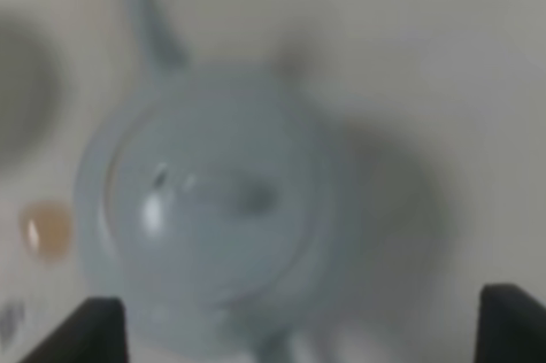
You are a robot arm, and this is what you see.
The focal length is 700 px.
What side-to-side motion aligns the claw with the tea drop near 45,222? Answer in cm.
7.2 centimeters to the left

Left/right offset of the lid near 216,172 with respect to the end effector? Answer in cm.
1.8 centimeters to the left

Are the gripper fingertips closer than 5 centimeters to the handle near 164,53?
no

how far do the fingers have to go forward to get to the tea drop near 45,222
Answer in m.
about 0.100 meters

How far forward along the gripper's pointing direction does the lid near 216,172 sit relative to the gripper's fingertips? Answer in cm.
about 10.5 centimeters

